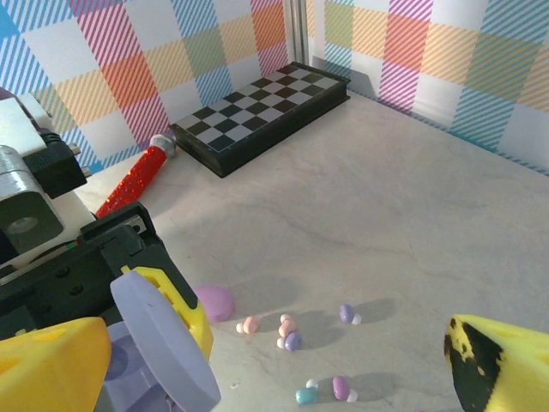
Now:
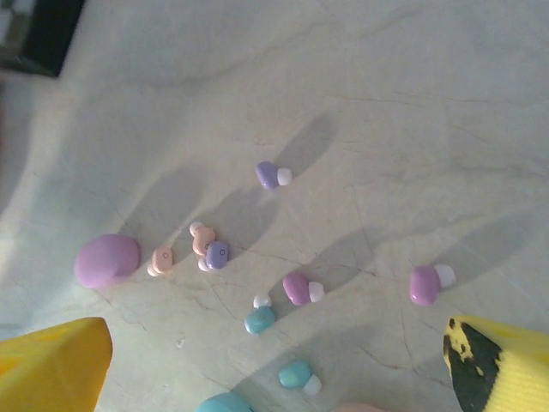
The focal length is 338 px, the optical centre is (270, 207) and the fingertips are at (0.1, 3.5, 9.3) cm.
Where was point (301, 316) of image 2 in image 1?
[333, 408]
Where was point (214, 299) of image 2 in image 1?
[274, 369]
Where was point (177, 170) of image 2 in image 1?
[283, 278]
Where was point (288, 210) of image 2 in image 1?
[349, 339]
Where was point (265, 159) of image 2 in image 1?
[348, 303]
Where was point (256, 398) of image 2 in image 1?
out of view
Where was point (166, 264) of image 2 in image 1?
[253, 329]
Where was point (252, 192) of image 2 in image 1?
[330, 317]
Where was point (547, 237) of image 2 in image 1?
out of view
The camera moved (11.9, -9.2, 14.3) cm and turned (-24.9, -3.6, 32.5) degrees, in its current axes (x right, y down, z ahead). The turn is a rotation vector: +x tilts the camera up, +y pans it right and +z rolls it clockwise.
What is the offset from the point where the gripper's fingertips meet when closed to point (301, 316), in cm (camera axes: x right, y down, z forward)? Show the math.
Same point in image 1: (333, 408)
Lens distortion: small
Without the rotation = (333, 408) rotated by (24.9, 3.6, -32.5) degrees = (397, 188)
Shift in y = 188 - 316 = -128 px
Pixels from centre = 188 - 207 = -19 px
Depth = (focal length × move down - pixels from centre × move ahead) / shift = (338 × (-9.2) - (-19) × 14.3) / (-128) = (-3109.6 - (-271.7)) / (-128) = -2837.9 / (-128) = 22.2 cm
Right of the camera = (x - centre x) × depth / focal length = (301 - 270) × 22.2 / 338 = 2.0 cm
Down from the camera = (y - centre y) × depth / focal length = (316 - 207) × 22.2 / 338 = 7.2 cm
From the fingertips = (right, down, depth) - fingertips = (2.0, 7.2, 22.2) - (0.1, 3.5, 9.3) = (1.9, 3.7, 12.9) cm
Between the fingers? no
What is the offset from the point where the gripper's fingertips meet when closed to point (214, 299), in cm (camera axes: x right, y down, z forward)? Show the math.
Same point in image 1: (274, 369)
Lens distortion: small
Without the rotation = (274, 369) rotated by (24.9, 3.6, -32.5) degrees = (334, 189)
Shift in x = 334 - 214 = 120 px
Pixels from centre = 334 - 270 = 64 px
Depth = (focal length × move right - pixels from centre × move ahead) / shift = (338 × 11.9 - 64 × 14.3) / 120 = (4022.2 - 915.2) / 120 = 3107 / 120 = 25.9 cm
Right of the camera = (x - centre x) × depth / focal length = (214 - 270) × 25.9 / 338 = -4.3 cm
Down from the camera = (y - centre y) × depth / focal length = (299 - 207) × 25.9 / 338 = 7.0 cm
From the fingertips = (right, down, depth) - fingertips = (-4.3, 7.0, 25.9) - (0.1, 3.5, 9.3) = (-4.4, 3.5, 16.6) cm
Between the fingers? no
